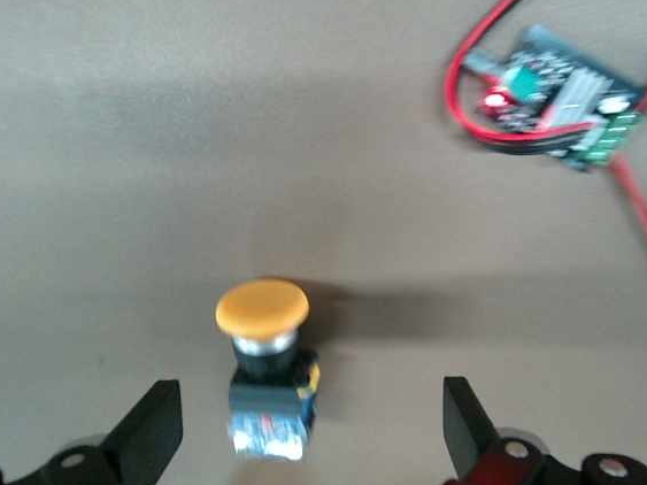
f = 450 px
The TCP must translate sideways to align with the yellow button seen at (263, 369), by 24 millimetres left.
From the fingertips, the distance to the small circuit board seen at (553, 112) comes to 133 millimetres.
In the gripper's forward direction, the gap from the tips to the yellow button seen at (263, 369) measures 29 millimetres.
